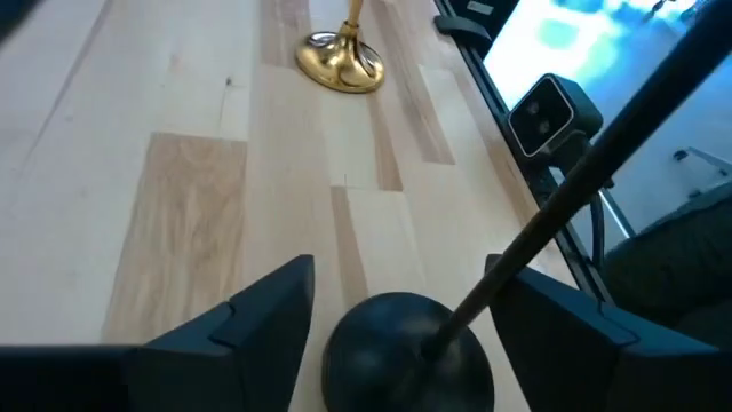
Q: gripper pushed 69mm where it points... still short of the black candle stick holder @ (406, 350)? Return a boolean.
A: False
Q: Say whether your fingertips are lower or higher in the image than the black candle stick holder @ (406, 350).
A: Higher
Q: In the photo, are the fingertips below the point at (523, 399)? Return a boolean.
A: False
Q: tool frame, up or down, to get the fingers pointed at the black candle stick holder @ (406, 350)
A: Down
